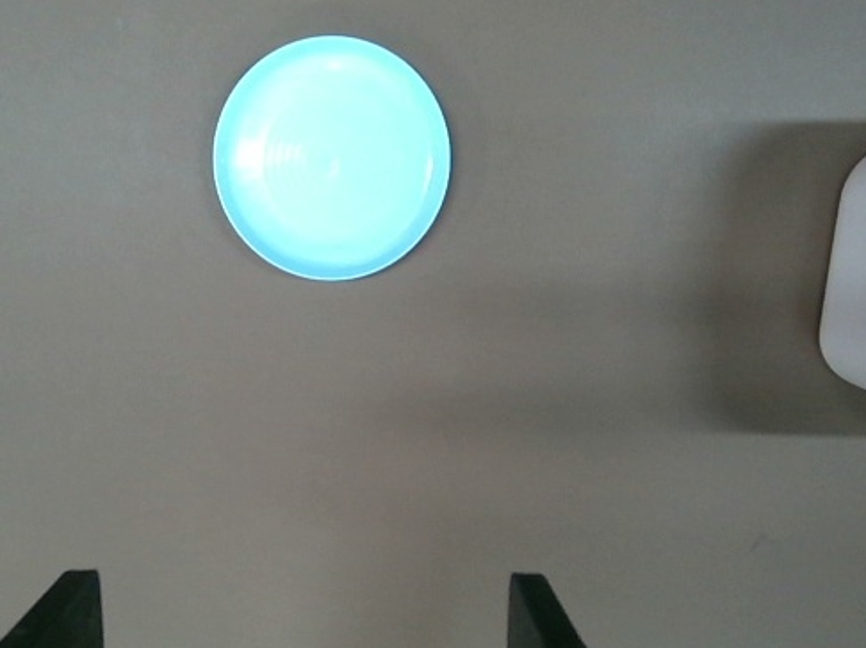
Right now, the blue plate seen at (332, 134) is 44.8cm from the gripper tips.
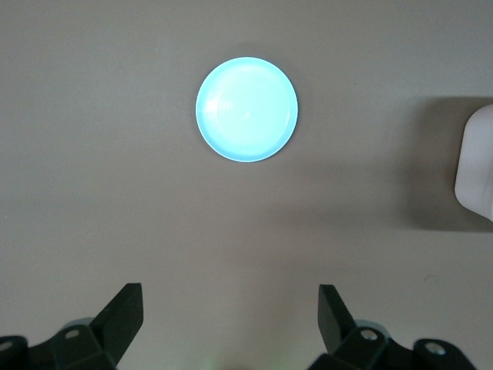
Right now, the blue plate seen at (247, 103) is 44.5cm from the gripper tips.
